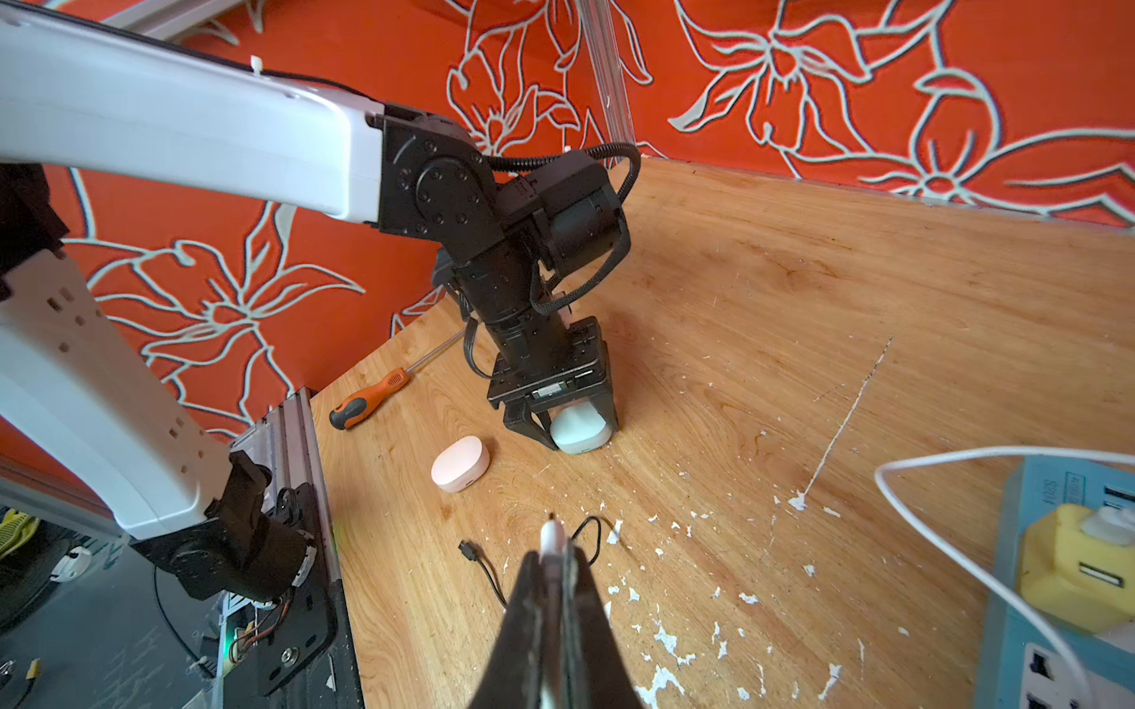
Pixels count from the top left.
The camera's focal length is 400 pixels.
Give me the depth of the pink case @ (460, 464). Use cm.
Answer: 40.6 centimeters
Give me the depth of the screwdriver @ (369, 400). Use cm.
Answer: 54.1 centimeters
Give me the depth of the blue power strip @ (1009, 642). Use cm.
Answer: 20.1 centimeters
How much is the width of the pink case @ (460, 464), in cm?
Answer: 4.3 centimeters
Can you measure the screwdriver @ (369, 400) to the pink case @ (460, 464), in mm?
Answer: 210 millimeters
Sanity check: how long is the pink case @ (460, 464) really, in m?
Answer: 0.062 meters
